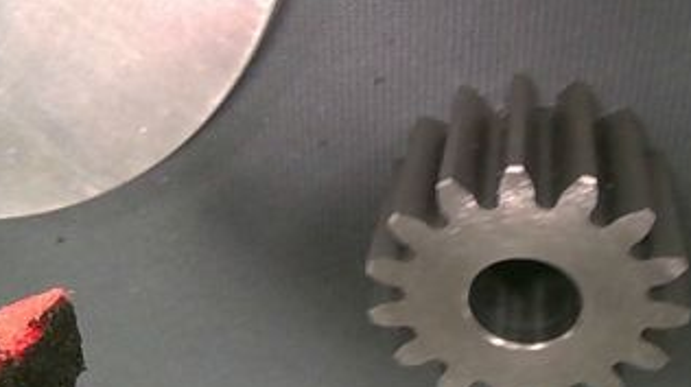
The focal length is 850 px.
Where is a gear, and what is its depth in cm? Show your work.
Location: (528, 239)
Opposite edges: (369, 253), (679, 238)
Size in the image = √((679 - 369)² + (253 - 238)²) = 310 px
Real size ≈ 4.0 cm
Depth = focal length × real size / size in the image = 850 × 4.0 / 310 = 11.0 cm
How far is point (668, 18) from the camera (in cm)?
11.6
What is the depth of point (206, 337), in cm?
15.7
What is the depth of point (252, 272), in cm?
14.7
